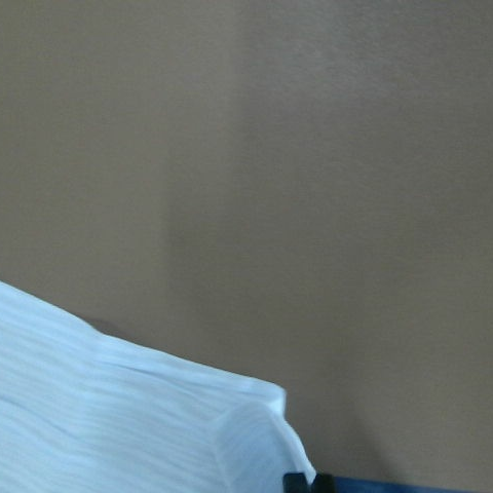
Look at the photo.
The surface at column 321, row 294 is 0 inches above the work surface.
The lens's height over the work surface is 8 inches.
